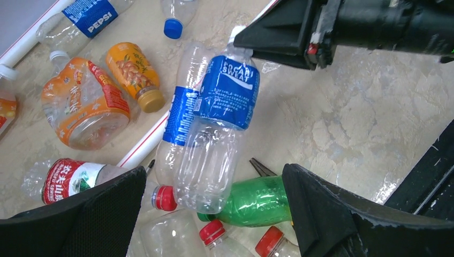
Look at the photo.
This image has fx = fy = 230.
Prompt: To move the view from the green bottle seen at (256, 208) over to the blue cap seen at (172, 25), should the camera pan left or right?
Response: Left

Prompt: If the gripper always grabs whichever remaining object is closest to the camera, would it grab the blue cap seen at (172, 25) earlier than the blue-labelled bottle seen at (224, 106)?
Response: No

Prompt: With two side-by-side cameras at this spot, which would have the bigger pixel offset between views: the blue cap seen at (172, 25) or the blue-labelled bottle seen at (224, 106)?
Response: The blue-labelled bottle

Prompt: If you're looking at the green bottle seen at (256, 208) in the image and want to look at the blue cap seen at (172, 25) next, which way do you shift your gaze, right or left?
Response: Left

